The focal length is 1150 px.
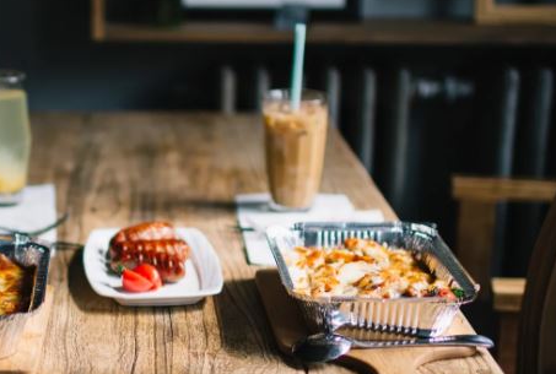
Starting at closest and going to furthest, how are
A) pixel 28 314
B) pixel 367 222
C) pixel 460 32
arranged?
pixel 28 314 → pixel 367 222 → pixel 460 32

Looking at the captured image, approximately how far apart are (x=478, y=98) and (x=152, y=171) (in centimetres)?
125

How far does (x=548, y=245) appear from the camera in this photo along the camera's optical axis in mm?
1521

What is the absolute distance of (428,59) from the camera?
295 cm

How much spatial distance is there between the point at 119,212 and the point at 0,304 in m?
0.56

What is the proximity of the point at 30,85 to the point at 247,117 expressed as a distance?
703 millimetres

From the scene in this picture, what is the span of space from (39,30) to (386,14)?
86 cm

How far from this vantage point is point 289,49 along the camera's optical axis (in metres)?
2.87

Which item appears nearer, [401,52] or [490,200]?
[490,200]

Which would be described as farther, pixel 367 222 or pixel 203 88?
pixel 203 88

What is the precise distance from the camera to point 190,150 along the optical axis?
6.87 ft

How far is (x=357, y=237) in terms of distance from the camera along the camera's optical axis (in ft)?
4.46

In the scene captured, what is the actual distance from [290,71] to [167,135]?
0.74 m

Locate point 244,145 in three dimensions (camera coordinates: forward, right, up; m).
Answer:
(2.15, -0.06, 0.08)

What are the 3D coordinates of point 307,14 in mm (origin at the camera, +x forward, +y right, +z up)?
(2803, 69, 416)

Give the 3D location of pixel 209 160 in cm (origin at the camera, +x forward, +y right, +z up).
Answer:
(202, -12, 5)

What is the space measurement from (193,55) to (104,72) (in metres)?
0.23

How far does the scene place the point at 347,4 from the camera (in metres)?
2.82

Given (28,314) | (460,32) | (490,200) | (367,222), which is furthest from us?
(460,32)

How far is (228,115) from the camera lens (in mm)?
2434

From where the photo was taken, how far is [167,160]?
6.59 ft

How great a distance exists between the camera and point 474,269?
2.24 m

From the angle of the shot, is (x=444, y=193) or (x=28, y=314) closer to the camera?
(x=28, y=314)
